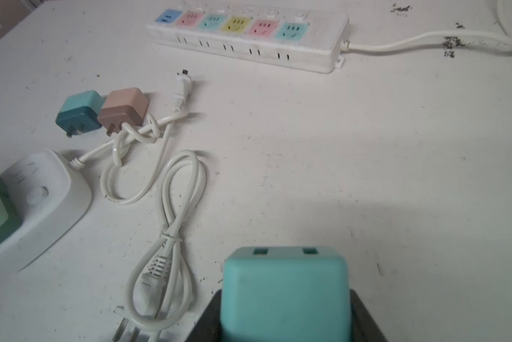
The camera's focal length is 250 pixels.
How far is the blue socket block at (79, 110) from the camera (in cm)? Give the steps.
Real span: about 4.7 cm
Opposite edges: (75, 94), (86, 131)
Span in pixels = sqrt((86 - 75)^2 + (131 - 94)^2) = 39 px
Distance from the camera = focal length * real span / span in pixels = 250 * 4.7 / 39 = 30.1 cm
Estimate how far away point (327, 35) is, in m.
0.296
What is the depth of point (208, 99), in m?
0.316
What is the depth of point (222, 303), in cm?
7.8
